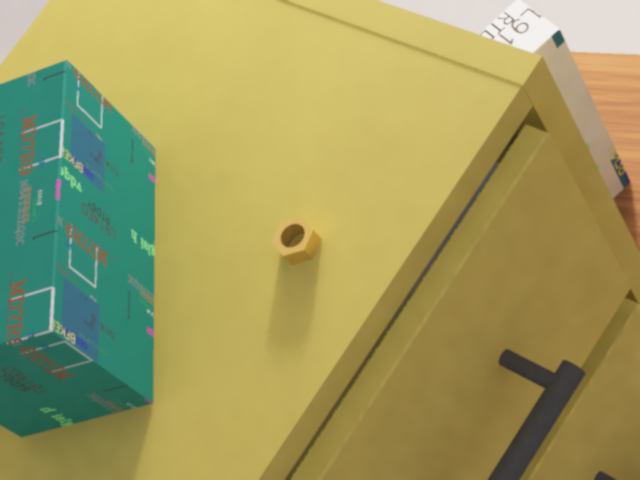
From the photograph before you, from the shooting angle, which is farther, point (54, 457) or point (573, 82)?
point (573, 82)

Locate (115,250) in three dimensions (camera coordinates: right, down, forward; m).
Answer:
(-0.082, 0.004, 0.532)

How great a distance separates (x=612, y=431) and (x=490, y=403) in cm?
14.0

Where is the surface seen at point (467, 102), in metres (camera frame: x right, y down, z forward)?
(0.059, -0.055, 0.532)

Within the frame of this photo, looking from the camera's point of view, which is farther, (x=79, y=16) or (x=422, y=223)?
(x=79, y=16)

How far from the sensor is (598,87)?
3.029 feet

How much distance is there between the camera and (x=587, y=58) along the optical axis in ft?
3.080

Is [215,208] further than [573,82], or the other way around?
[573,82]

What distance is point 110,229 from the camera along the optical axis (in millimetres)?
533

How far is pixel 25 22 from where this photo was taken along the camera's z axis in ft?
8.176

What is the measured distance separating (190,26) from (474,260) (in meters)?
0.191

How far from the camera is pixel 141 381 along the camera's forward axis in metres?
0.523

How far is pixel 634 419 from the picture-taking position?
70.7 centimetres

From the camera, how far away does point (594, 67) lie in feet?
3.059

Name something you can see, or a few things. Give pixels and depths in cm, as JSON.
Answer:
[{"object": "nut", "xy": [290, 233], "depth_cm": 53.4}]

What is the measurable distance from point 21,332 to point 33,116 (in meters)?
0.098

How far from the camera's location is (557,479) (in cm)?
66.2

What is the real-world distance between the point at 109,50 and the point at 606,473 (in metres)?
0.340
